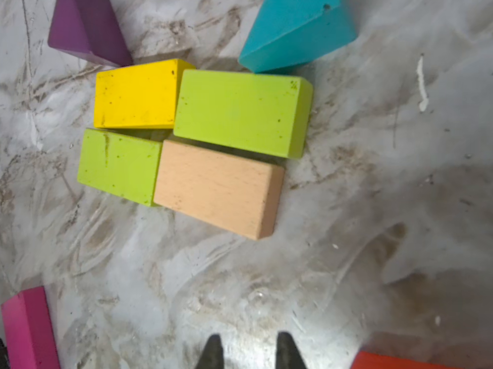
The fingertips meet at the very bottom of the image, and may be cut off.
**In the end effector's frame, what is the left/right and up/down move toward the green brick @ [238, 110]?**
left: 0.6 cm and up: 4.4 cm

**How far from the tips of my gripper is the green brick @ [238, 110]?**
8.4 cm

